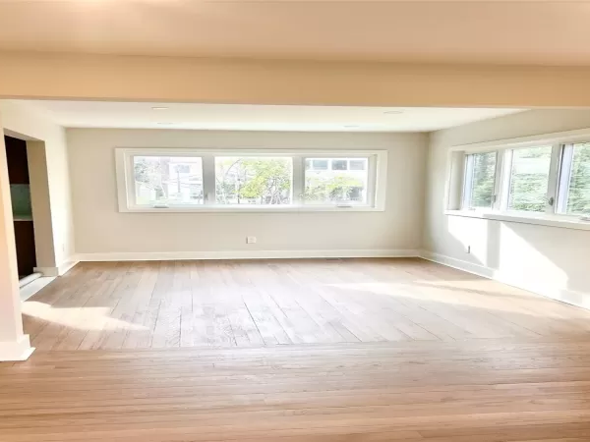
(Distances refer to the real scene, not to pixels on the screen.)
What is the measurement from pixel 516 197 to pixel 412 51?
3279mm

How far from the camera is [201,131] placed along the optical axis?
237 inches

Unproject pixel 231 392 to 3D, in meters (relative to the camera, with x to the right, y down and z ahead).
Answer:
(-0.38, 1.03, 2.34)

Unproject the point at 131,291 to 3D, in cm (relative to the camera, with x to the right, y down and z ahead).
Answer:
(-185, 79, 442)

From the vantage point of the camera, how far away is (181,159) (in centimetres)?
615

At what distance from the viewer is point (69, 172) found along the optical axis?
577 cm

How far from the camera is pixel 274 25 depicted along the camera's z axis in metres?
1.99

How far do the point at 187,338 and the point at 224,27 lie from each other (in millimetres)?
2282

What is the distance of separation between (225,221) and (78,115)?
253 centimetres

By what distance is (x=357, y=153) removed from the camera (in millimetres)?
6370

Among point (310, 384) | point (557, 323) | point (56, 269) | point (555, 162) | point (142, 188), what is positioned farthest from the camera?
point (142, 188)

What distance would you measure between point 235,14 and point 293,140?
4.40m

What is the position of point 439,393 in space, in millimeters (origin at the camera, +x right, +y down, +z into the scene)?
(865, 1036, 2356)

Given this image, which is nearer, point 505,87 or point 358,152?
point 505,87

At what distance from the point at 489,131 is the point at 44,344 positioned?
531cm

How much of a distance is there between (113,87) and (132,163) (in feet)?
12.4

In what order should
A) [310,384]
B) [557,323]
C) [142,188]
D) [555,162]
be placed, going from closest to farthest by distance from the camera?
[310,384]
[557,323]
[555,162]
[142,188]

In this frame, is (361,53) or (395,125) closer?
(361,53)

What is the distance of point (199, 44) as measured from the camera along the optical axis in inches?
89.4

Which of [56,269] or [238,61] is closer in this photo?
[238,61]

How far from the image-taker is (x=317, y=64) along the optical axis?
2596 millimetres

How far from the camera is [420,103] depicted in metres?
2.73

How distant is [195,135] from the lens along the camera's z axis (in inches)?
237
